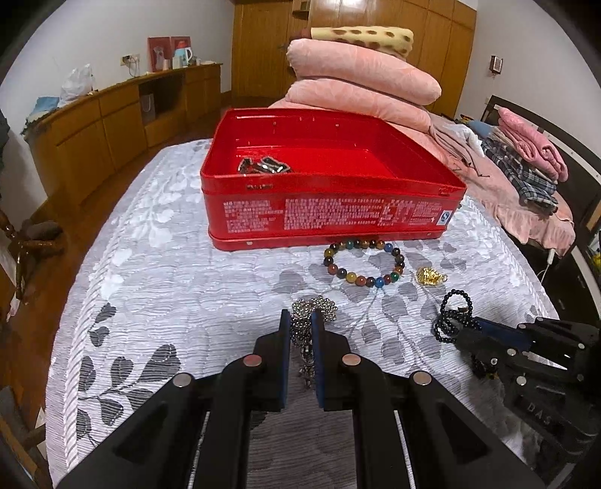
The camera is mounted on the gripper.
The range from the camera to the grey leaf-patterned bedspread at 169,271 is 163 mm.
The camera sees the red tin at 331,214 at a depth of 175 mm.
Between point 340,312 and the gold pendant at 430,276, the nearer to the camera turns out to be point 340,312.
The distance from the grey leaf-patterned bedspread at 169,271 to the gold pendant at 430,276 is 222 mm.
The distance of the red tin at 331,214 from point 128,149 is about 1725 mm.
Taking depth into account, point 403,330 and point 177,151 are 400 mm apart.
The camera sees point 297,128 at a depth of 322 mm.
